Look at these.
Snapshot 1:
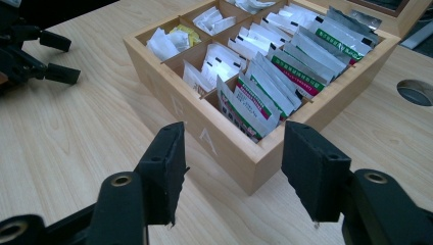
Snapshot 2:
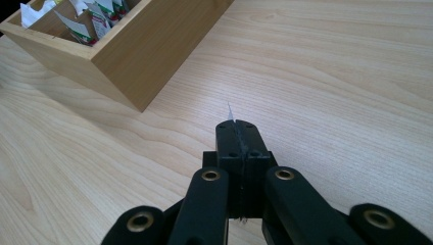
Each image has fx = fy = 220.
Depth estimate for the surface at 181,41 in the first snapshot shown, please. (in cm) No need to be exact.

That's 28 cm.

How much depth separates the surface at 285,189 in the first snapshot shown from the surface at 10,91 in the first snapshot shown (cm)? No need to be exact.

The surface at 10,91 in the first snapshot shown sits 11 cm further back.

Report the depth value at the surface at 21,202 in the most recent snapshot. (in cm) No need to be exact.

Its depth is about 21 cm.

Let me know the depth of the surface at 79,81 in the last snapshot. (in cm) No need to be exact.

About 27 cm from the camera.

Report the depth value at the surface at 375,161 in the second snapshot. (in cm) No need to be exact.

Roughly 14 cm.

